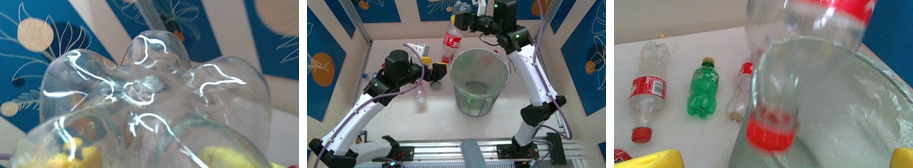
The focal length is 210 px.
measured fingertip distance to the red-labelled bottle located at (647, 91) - 402 millimetres.
